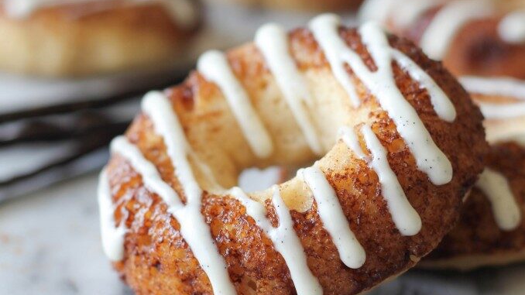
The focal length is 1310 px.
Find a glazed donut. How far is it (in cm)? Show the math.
Pixel: (310, 210)
Opposite edges: (105, 250), (471, 101)
Apparent size = sqrt((471 - 105)^2 + (250 - 101)^2) = 395 px
Real size: about 7.9 cm
Depth = focal length * real size / apparent size = 1310 * 7.9 / 395 = 26.2 cm
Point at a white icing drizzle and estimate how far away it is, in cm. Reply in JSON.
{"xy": [192, 208], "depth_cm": 26.0}
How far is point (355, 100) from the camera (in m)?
0.27
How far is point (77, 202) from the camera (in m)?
0.33
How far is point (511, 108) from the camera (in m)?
0.31
